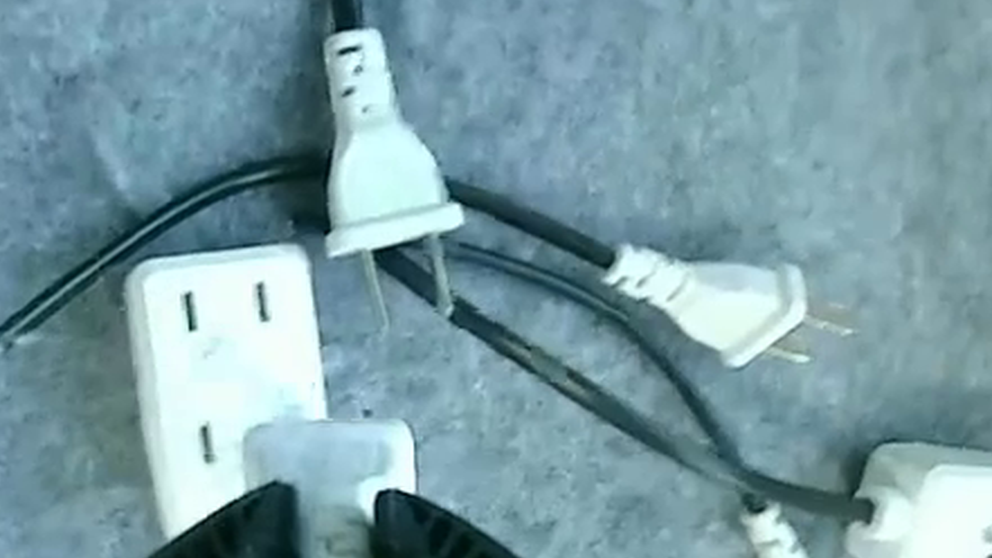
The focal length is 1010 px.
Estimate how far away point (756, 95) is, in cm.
21.6
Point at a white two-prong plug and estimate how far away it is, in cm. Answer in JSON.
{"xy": [322, 462], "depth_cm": 13.5}
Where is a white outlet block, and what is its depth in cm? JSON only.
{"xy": [223, 363], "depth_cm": 16.7}
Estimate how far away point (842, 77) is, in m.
0.223
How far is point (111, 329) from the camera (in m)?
0.177
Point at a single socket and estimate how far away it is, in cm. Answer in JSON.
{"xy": [963, 520], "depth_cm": 22.7}
